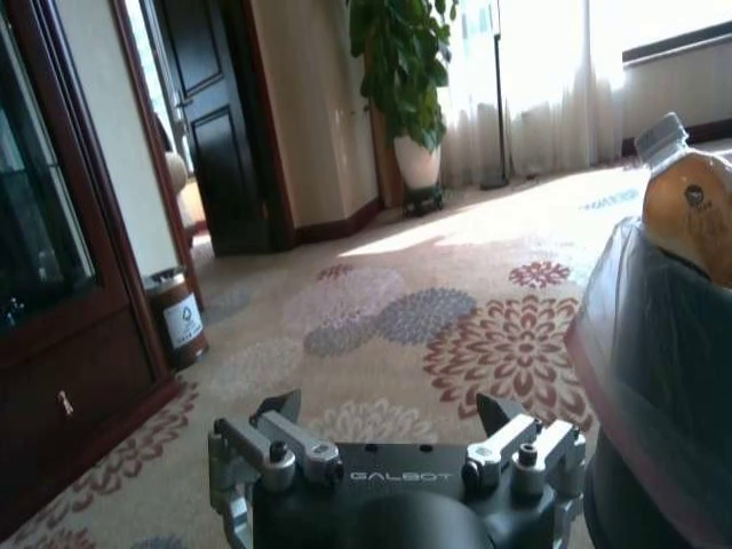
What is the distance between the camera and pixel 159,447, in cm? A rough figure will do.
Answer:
101 cm from the camera.
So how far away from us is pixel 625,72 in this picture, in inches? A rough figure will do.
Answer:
Roughly 99 in.
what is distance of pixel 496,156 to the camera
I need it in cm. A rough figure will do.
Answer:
Depth: 287 cm.
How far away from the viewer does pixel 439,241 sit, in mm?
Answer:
Maybe 1957 mm.
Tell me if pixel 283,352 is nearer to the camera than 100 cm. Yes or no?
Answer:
no
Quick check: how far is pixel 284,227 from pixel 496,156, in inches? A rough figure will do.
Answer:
My estimate is 65 in.
